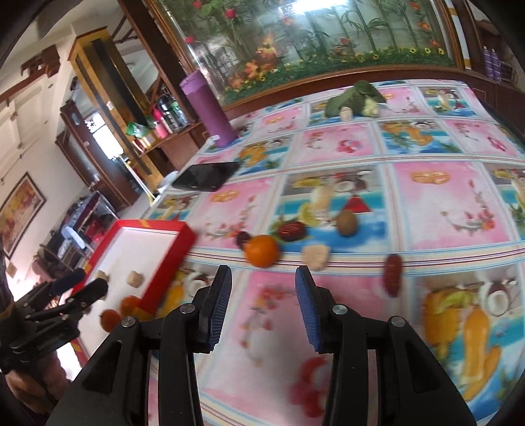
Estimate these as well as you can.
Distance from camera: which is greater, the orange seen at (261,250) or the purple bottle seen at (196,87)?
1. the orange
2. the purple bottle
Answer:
2
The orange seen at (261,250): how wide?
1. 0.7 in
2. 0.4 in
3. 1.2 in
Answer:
3
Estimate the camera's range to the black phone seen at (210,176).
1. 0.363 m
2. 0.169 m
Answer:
1
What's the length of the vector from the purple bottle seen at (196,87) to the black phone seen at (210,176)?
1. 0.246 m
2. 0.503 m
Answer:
1
